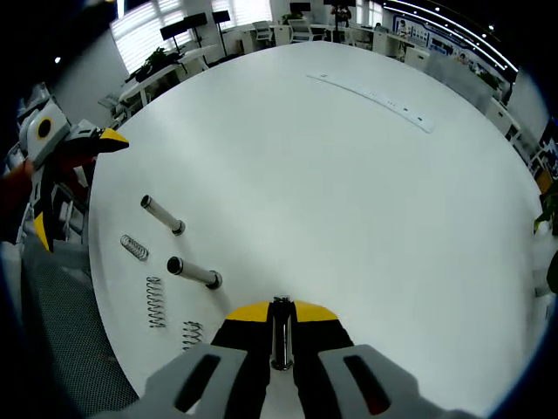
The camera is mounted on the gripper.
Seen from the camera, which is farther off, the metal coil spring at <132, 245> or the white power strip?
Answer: The white power strip
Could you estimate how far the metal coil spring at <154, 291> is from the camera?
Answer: ~14.9 cm
